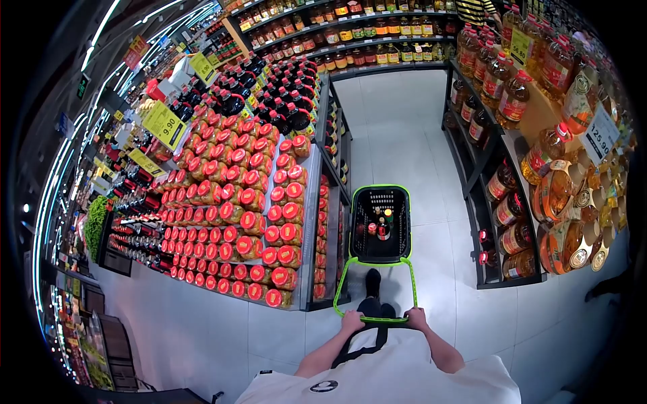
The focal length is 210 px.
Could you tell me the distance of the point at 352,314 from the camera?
692 millimetres

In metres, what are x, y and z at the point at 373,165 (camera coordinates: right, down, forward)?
(0.442, -0.328, 2.009)

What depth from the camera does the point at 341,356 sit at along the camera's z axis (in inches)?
18.07

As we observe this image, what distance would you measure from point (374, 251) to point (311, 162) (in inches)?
35.97

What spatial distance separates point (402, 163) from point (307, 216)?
1.41 meters

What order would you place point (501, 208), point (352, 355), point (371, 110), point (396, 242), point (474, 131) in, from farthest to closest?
1. point (371, 110)
2. point (396, 242)
3. point (474, 131)
4. point (501, 208)
5. point (352, 355)

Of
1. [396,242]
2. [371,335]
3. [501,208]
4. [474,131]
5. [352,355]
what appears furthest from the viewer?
[396,242]

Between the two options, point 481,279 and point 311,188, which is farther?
point 481,279

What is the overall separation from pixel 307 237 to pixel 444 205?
1322mm

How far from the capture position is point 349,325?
622 millimetres

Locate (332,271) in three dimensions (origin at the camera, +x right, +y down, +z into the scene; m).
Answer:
(0.020, 0.428, 1.163)

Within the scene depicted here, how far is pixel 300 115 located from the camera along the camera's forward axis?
0.99 m

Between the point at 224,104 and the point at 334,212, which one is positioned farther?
the point at 334,212

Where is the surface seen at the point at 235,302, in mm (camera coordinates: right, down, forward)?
(-965, 1071, 1773)

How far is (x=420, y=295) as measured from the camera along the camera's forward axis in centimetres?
139.2

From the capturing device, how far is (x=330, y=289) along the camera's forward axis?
3.683 ft

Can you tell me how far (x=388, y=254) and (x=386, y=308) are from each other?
0.42 m

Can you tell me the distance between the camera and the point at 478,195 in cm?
124.1

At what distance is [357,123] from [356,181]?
80.8 cm

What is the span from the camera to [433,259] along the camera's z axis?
1.48m

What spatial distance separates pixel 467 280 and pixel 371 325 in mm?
1149

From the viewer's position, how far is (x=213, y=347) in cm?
174.2

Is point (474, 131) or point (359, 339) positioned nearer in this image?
point (359, 339)
